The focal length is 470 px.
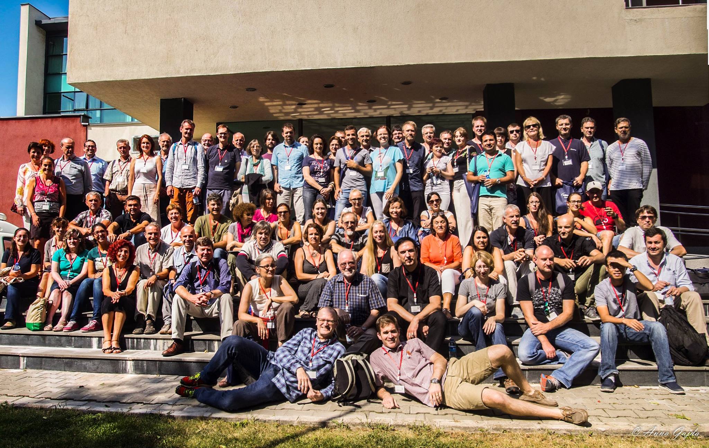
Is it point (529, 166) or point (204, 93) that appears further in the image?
point (204, 93)

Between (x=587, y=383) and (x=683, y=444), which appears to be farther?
(x=587, y=383)

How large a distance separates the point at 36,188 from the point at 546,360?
7.82m

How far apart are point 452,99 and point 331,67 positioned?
3389mm

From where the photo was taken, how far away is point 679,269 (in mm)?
5371

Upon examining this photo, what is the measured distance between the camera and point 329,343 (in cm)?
475

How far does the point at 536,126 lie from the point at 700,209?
684cm

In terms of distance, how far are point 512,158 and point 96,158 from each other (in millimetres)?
7305

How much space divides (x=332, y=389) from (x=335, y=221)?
9.80 ft

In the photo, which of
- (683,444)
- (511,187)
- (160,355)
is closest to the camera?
(683,444)

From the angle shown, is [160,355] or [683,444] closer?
[683,444]

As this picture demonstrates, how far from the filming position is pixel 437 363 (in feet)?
14.6

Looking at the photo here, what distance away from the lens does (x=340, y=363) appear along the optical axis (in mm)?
4473

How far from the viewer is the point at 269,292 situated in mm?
5578

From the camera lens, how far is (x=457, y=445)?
3.55m

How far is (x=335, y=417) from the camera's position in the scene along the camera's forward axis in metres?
4.16

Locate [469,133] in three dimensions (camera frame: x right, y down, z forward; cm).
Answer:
(286, -224, 1176)

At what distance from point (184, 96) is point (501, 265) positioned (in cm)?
780

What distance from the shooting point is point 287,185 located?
8078 millimetres

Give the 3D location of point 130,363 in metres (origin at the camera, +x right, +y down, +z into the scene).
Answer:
(-2.56, 1.59, 5.43)

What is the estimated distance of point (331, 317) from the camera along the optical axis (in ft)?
15.4

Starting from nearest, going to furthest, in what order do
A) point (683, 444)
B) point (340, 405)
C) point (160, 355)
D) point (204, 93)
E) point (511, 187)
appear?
point (683, 444)
point (340, 405)
point (160, 355)
point (511, 187)
point (204, 93)

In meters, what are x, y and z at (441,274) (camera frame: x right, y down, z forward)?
(1.07, 0.63, 5.85)
